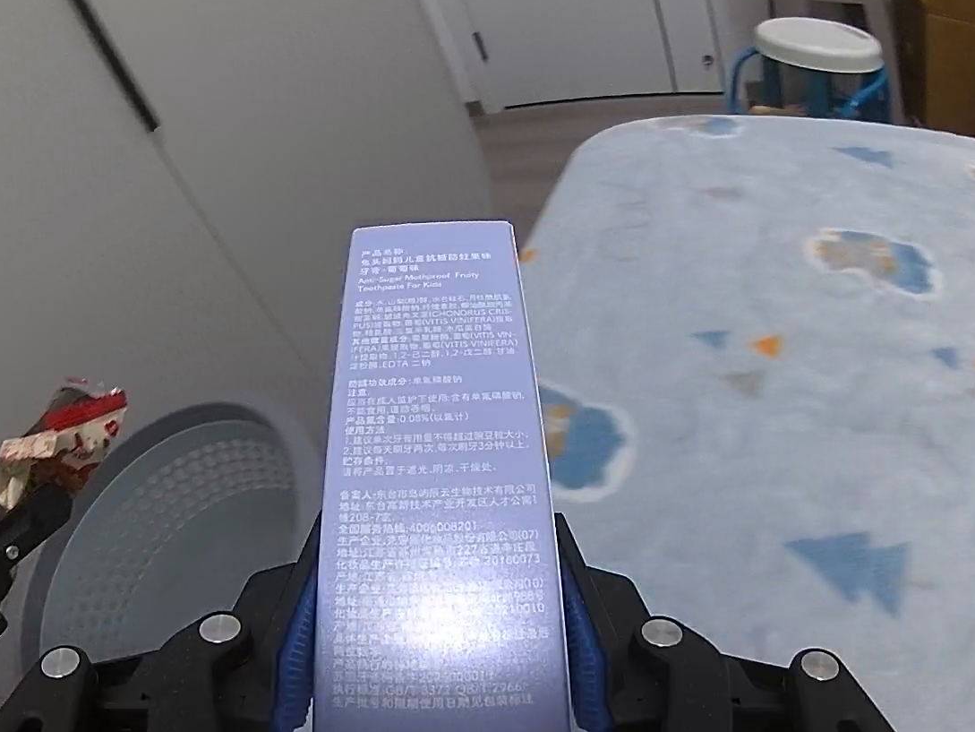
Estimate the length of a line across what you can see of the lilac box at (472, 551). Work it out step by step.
Real span ≈ 4.2 cm
Edges: (320, 556), (556, 549)
Span in the image = √((556 − 320)² + (556 − 549)²) = 236 px
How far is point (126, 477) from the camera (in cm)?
36.9
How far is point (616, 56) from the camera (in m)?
1.446
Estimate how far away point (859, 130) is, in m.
0.334
